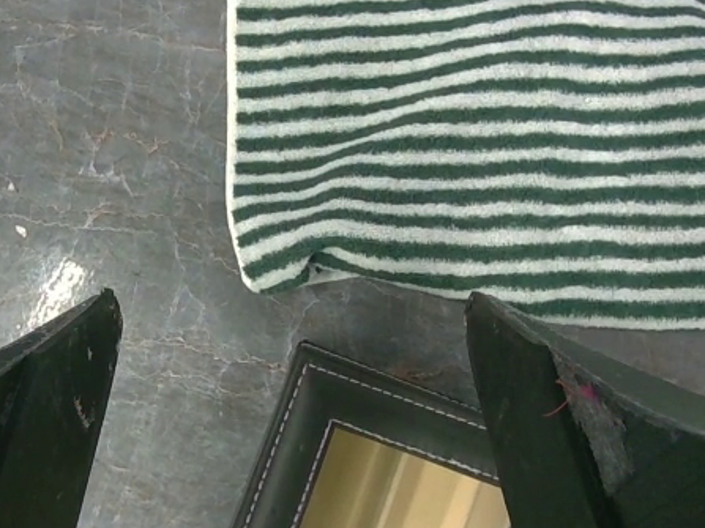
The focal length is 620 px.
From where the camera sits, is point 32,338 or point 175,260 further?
point 175,260

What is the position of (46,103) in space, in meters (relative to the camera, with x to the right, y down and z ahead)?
(-0.183, -0.096, 0.349)

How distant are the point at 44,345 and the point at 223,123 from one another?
10.73 inches

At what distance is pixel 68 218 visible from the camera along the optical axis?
34.5 centimetres

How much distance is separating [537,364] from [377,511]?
19.1 cm

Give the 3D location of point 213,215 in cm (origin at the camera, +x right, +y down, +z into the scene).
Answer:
(-8.1, -2.9, 35.4)

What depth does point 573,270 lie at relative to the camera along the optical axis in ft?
1.121

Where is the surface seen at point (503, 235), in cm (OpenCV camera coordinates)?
(8.0, -1.5, 33.5)

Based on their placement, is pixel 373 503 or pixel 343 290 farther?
pixel 343 290

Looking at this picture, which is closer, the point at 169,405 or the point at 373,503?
the point at 373,503

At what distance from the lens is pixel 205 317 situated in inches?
13.71

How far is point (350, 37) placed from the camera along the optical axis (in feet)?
1.178

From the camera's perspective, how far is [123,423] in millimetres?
338

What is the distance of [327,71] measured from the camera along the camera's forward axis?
14.00 inches

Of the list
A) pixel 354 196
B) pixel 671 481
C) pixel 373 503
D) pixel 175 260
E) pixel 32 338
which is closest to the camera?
pixel 671 481

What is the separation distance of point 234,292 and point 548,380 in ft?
0.869

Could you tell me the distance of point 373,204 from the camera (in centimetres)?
32.5

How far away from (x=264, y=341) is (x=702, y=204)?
0.826 ft

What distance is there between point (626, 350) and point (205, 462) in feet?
0.813

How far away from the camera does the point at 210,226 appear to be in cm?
35.3

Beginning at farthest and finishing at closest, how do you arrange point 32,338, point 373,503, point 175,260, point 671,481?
point 175,260 → point 373,503 → point 32,338 → point 671,481

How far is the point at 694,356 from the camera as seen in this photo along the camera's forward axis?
1.233ft

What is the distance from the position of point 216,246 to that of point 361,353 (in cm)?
10.3
